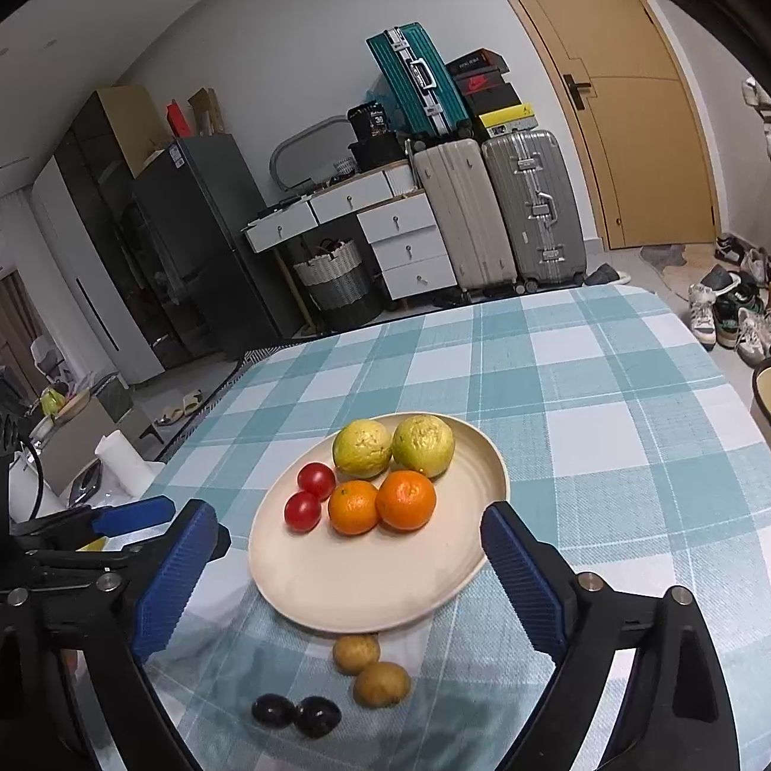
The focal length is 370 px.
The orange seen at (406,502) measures 4 cm across.
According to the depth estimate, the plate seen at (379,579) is 22 cm from the camera.
